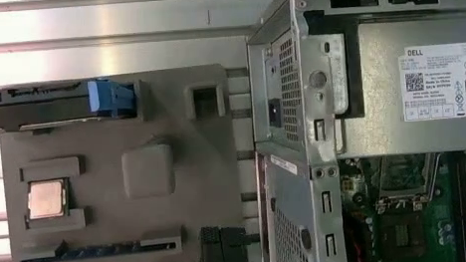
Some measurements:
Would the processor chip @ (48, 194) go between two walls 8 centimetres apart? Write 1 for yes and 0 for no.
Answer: 1
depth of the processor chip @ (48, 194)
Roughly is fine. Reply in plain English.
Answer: 36 centimetres or so.
